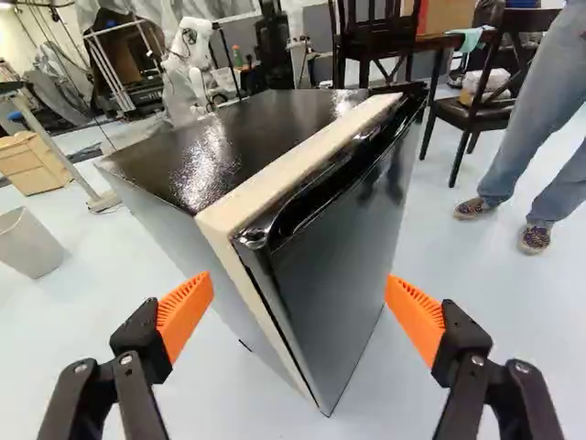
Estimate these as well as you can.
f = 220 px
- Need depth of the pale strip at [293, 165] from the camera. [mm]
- It's about 252 mm away.
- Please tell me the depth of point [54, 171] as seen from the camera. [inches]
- Its depth is about 93.8 in.
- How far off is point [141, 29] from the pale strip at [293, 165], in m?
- My estimate is 5.221 m.
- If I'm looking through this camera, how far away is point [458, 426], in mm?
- About 77 mm.
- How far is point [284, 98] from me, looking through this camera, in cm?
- 51.9 cm or so.
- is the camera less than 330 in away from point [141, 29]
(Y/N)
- Y
